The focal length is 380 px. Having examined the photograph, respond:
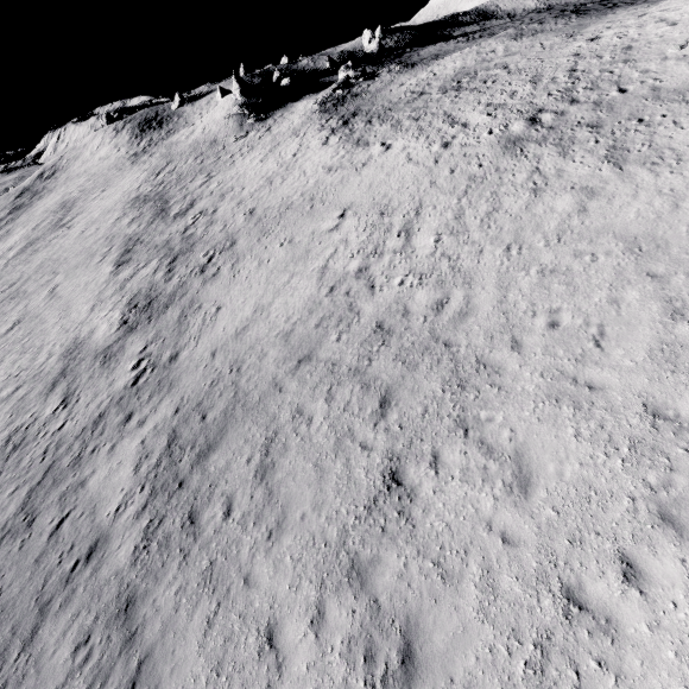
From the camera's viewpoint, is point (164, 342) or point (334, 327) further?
point (164, 342)

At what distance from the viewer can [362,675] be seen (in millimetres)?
6934

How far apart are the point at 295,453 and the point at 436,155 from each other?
18497mm

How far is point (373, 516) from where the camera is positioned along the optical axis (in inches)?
356

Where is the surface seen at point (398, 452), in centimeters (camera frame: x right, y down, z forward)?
(144, 281, 998)

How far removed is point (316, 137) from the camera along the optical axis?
33231mm

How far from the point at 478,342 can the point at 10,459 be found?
60.0 feet

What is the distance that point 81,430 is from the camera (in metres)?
15.5

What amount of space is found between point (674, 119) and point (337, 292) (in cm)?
1488

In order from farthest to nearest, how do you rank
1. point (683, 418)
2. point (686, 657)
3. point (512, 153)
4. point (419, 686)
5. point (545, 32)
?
point (545, 32) → point (512, 153) → point (683, 418) → point (419, 686) → point (686, 657)

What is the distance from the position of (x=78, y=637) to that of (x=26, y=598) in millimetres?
2575

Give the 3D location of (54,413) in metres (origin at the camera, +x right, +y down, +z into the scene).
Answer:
(-12.56, 2.99, 17.04)

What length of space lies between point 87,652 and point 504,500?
996cm

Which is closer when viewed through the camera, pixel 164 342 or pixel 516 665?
pixel 516 665

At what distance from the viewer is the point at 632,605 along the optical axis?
19.9ft

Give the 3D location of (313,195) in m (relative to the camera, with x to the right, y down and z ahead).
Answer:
(-1.96, -9.51, 24.06)

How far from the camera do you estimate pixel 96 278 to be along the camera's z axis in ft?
89.7

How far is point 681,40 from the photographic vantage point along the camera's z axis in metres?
17.6

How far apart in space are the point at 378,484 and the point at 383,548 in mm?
1518

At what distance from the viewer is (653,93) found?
52.5ft

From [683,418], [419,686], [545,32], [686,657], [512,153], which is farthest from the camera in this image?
[545,32]

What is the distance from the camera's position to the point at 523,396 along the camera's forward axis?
31.5 ft

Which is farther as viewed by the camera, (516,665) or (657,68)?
(657,68)
